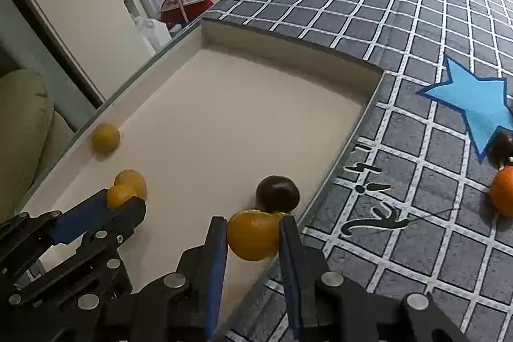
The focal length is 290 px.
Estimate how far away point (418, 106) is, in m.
0.22
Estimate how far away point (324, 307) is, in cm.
6.9
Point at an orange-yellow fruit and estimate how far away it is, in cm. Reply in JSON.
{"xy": [251, 229], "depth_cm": 10.9}
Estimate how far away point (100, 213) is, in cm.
17.4
